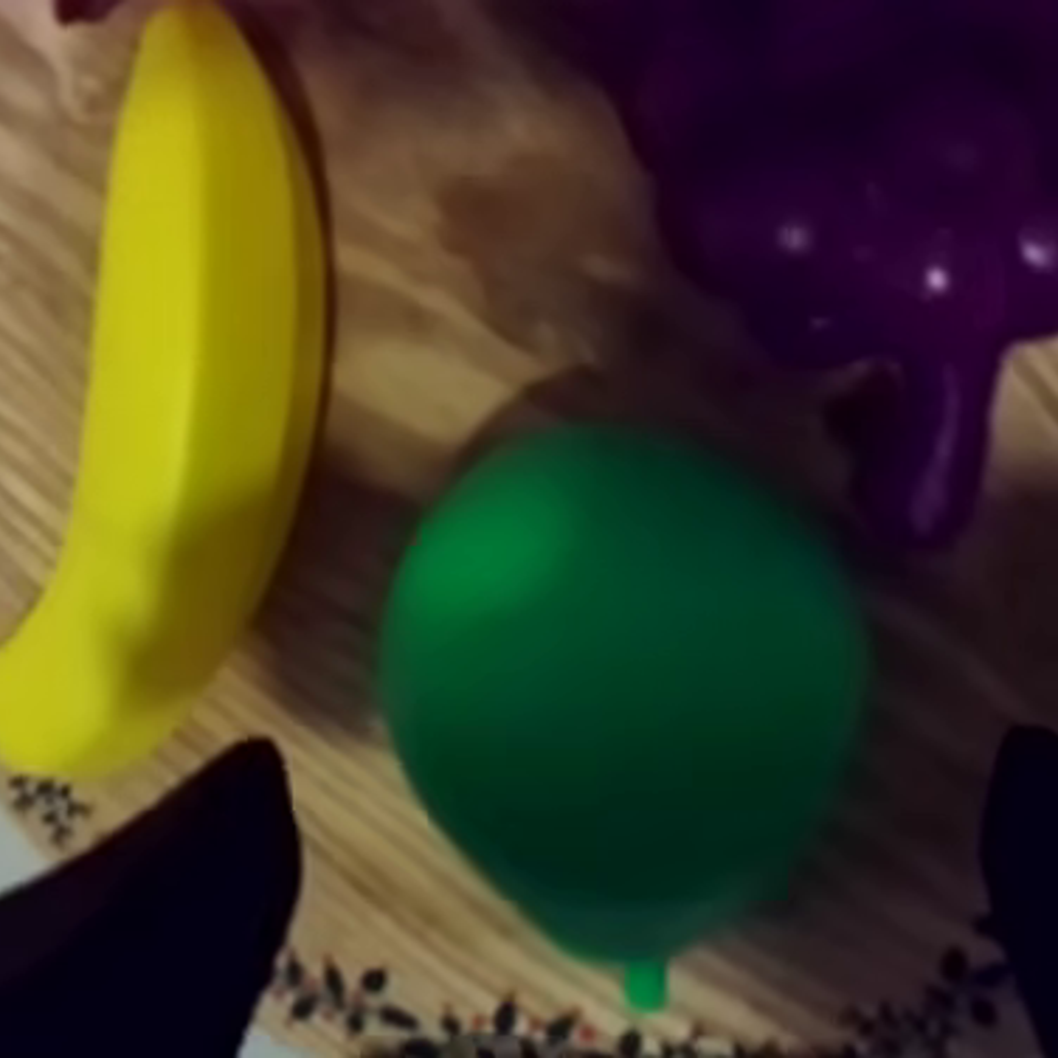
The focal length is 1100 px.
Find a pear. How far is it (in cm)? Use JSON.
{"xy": [623, 676], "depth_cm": 12.1}
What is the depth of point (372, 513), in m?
0.17
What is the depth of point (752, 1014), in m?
0.18
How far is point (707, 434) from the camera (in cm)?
16.0
